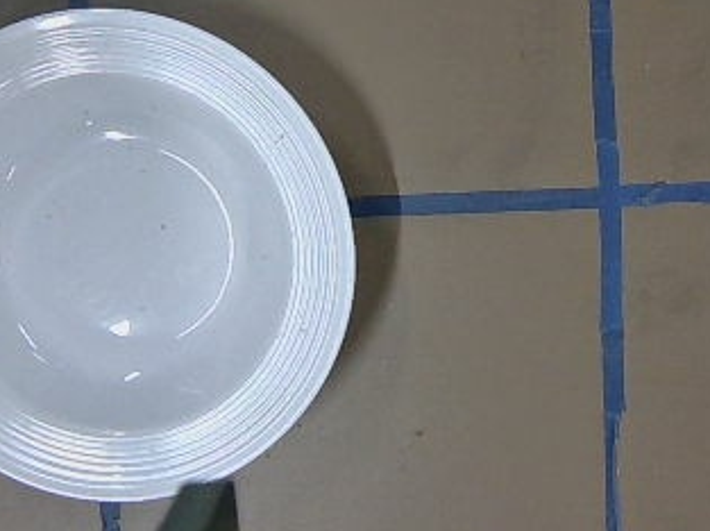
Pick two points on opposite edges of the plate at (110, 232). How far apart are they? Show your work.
Physical span ≈ 22.3 cm
Edge pixels: (108, 10), (108, 498)
Span in the image = 498 - 10 = 488 px
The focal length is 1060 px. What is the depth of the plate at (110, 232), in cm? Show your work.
Distance = focal length · physical span / span in the image = 1060 · 22.3 / 488 = 48.4 cm
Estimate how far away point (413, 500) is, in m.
0.508
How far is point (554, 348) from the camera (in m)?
0.499
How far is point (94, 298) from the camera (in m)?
0.503
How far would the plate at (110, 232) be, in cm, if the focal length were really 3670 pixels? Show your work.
Distance = focal length · physical span / span in the image = 3670 · 22.3 / 488 = 167.7 cm
